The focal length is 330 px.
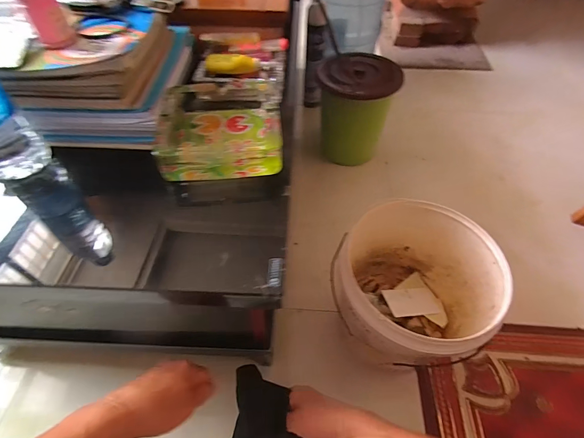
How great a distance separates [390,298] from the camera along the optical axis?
0.69m

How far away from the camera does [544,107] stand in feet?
3.95

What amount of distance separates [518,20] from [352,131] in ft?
4.65

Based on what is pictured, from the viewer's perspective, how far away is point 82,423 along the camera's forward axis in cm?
26.7

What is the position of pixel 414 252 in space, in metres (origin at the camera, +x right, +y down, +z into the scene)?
(0.266, 0.072, 0.714)

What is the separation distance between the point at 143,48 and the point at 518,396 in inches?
33.69

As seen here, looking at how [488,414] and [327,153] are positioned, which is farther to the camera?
[327,153]

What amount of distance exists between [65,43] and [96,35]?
3.4cm

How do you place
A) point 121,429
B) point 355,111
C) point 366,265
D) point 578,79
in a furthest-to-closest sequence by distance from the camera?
point 578,79 → point 355,111 → point 366,265 → point 121,429

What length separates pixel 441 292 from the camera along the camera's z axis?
0.71 meters

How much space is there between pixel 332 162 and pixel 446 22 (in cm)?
82.3

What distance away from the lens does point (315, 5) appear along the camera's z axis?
940 millimetres

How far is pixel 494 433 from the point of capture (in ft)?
1.99

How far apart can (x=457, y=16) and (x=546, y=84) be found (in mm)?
431

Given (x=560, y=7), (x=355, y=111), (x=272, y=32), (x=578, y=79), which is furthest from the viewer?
(x=560, y=7)

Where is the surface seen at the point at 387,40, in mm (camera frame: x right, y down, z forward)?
(402, -752, 1386)

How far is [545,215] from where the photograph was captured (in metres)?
0.89

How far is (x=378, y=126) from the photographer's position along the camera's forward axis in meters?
0.97

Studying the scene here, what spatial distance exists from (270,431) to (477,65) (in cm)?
143.6

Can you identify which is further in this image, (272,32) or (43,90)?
(272,32)

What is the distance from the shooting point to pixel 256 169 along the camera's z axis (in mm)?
385

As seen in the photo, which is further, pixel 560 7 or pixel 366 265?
pixel 560 7

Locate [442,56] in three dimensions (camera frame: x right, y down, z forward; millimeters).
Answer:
(595, -642, 1304)
